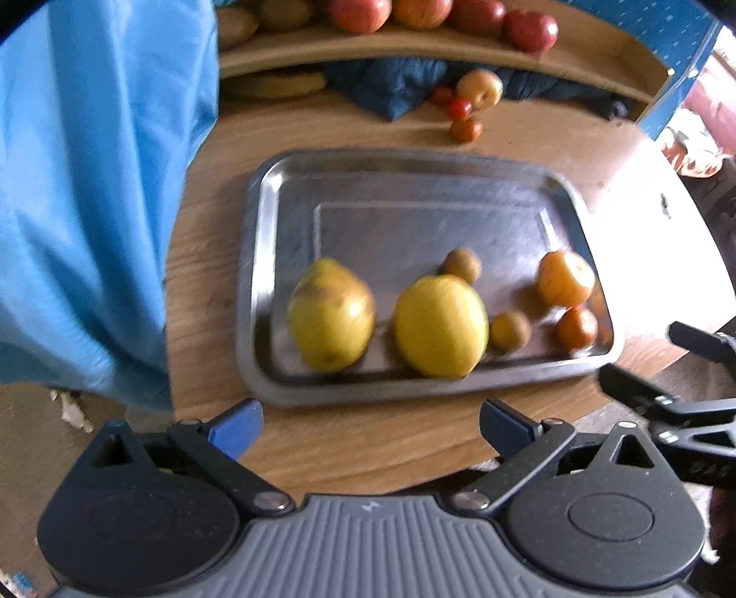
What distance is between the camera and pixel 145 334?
0.233 meters

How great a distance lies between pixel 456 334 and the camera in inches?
7.19

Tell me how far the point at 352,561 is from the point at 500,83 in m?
0.415

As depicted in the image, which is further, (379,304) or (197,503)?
(379,304)

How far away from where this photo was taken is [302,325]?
0.587 feet

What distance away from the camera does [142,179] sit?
7.57 inches

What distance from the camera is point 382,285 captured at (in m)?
0.242

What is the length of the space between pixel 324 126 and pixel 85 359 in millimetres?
292

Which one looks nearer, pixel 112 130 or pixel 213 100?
pixel 112 130

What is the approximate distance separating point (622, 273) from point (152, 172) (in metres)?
0.421

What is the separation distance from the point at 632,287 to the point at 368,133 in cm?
30.3

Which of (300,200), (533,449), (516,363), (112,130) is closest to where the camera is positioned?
(533,449)

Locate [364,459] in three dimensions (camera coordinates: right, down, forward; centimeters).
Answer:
(-0.4, 8.7, 20.1)

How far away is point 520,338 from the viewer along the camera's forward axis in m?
0.216

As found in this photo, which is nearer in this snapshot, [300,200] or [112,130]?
[112,130]

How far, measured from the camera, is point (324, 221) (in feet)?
0.828

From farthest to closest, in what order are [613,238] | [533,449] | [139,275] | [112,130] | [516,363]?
[613,238] > [516,363] > [139,275] > [112,130] > [533,449]

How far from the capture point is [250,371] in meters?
0.198

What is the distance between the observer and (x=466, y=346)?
18.5cm

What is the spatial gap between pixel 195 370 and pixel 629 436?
0.771ft

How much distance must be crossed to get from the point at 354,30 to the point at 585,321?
0.335m

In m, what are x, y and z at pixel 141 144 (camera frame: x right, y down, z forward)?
(-0.166, -0.128, 0.183)

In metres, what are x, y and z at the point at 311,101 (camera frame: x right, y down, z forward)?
(-0.061, -0.228, 0.301)
